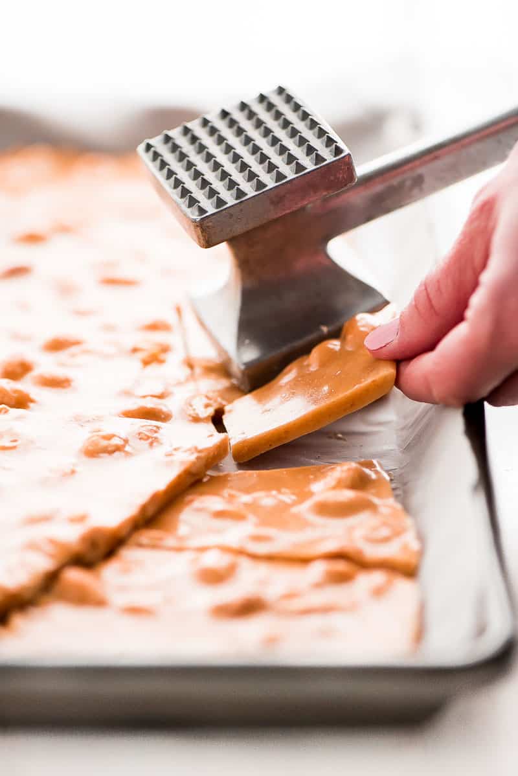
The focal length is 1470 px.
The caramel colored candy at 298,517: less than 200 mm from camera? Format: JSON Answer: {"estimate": false}
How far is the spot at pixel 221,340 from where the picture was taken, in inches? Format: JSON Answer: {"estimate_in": 23.5}
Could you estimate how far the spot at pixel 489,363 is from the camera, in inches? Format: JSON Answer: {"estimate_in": 19.9}
